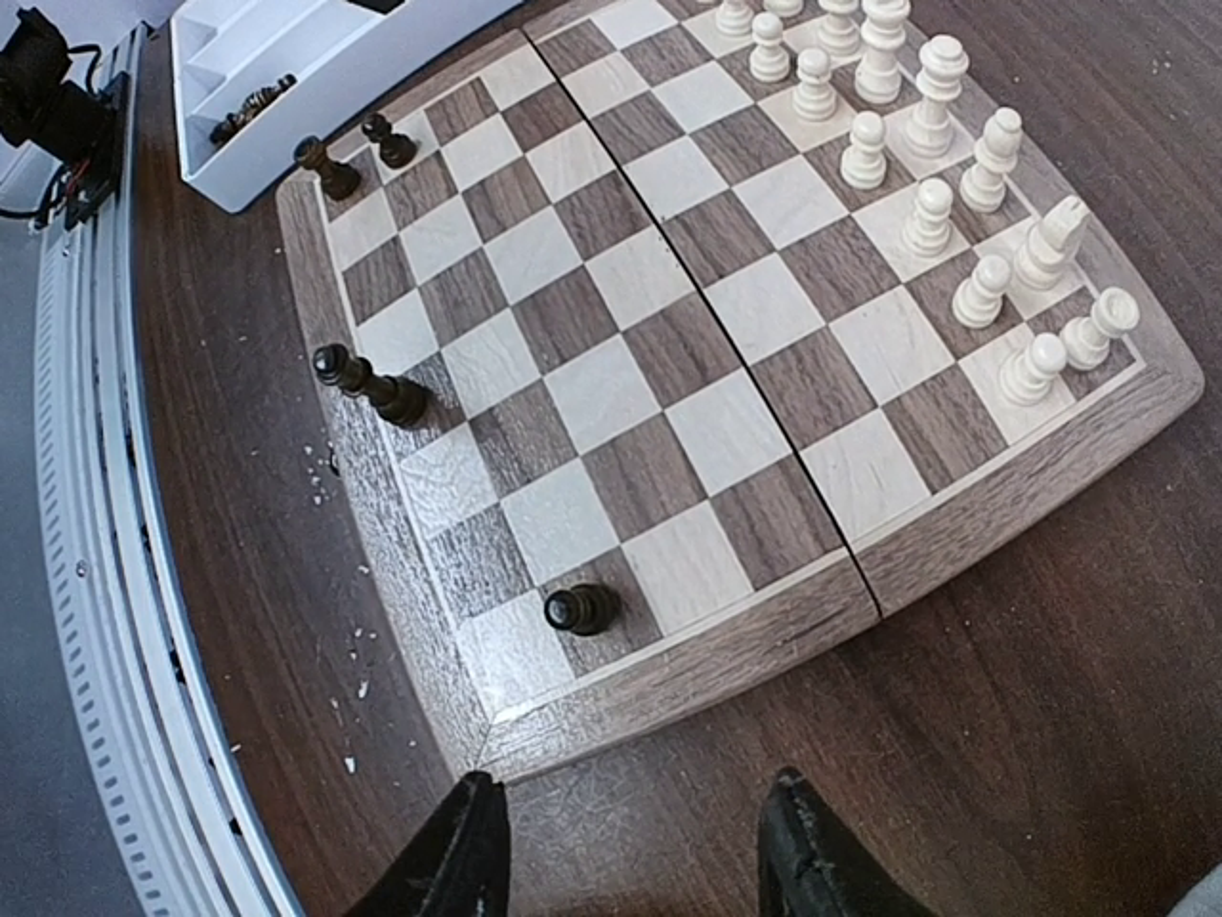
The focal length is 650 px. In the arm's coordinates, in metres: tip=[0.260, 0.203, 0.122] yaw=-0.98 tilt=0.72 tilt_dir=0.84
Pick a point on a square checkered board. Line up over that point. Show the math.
Square checkered board: at (600, 440)
Spot straight below the gripper: (706, 714)
Offset right in the picture ≈ -0.026 m
Offset up in the picture ≈ 0.086 m
Picture right, in the arm's axes = (cos(yaw), sin(yaw)) = (cos(-0.98), sin(-0.98)) = (0.557, -0.830)
Picture up, in the arm's axes = (-sin(yaw), cos(yaw)) = (0.830, 0.557)
Move = offset right * picture right + offset up * picture up = -0.026 * (0.557, -0.830) + 0.086 * (0.830, 0.557) = (0.057, 0.069) m
New position = tip + move = (0.260, 0.203) + (0.057, 0.069) = (0.317, 0.272) m
Length of the move = sqrt(0.057^2 + 0.069^2) = 0.089 m
Lined up before the move (within 0.02 m)? 0.089 >= 0.02, so no
